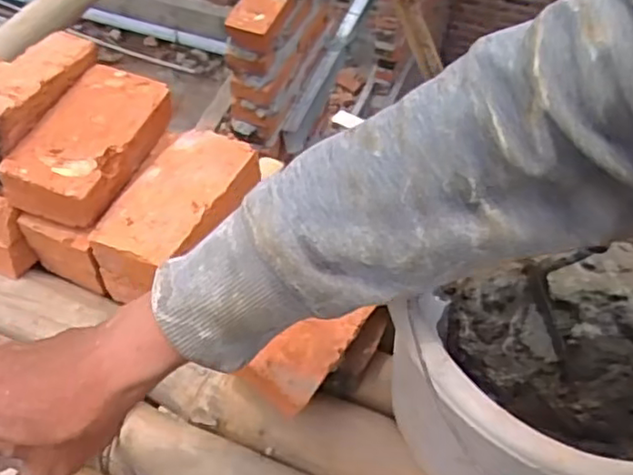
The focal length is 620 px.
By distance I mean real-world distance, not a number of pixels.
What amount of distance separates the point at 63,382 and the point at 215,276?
3.89 inches

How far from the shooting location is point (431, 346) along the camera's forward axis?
0.356 metres

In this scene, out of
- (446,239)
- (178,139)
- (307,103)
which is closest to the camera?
(446,239)

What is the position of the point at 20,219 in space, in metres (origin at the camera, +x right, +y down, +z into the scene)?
(-0.258, -0.016, 0.545)

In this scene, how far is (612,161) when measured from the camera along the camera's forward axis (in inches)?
10.19

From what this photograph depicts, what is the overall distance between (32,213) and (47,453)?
0.863 ft

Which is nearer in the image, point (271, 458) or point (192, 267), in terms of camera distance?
point (192, 267)

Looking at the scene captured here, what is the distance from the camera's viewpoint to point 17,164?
510 mm

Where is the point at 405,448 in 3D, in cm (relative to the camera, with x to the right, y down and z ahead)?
(7.3, 17.1, 52.0)

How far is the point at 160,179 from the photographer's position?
1.840 feet

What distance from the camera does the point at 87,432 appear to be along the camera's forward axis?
330 millimetres

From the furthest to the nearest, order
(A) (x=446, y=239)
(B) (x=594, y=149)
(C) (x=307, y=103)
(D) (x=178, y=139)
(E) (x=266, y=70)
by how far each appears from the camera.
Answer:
(C) (x=307, y=103) > (E) (x=266, y=70) > (D) (x=178, y=139) > (A) (x=446, y=239) > (B) (x=594, y=149)

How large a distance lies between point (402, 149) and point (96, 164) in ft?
1.083

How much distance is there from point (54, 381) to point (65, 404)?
0.53 inches

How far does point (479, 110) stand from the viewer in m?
0.269

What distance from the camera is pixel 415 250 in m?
0.297

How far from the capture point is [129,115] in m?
0.568

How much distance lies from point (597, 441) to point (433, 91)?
0.293 meters

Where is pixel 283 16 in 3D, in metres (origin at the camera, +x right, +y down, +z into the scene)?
(-0.064, -0.423, 1.165)

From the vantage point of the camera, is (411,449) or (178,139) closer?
(411,449)

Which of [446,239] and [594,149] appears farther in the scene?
[446,239]

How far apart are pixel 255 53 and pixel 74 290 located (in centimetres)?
70.8

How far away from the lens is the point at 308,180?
304 millimetres
